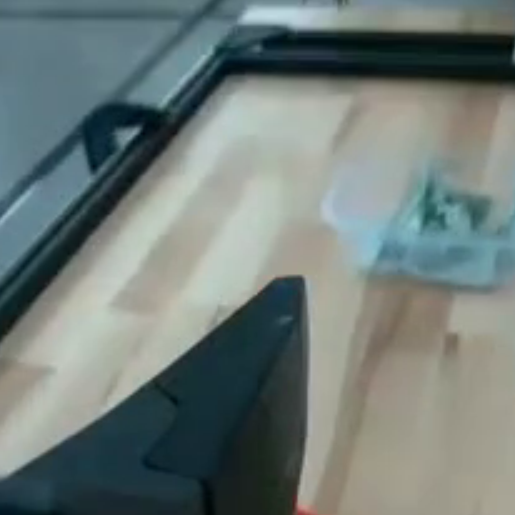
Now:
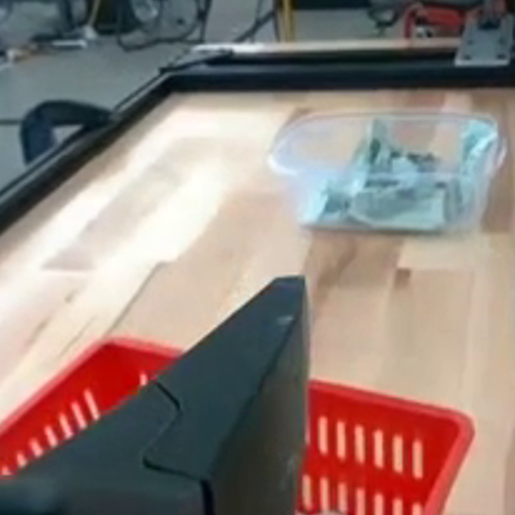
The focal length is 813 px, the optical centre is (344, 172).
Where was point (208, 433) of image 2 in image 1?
on the gripper
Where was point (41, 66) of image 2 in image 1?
out of view
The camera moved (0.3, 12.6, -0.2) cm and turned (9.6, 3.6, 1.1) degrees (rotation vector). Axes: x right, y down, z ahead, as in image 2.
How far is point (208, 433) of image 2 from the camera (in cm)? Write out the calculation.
Same point in image 1: it moves with the camera, so can't triangulate
Depth ~ 6.5 cm
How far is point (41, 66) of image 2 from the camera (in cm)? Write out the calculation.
Same point in image 1: out of view, so can't triangulate
Depth ~ 358.9 cm
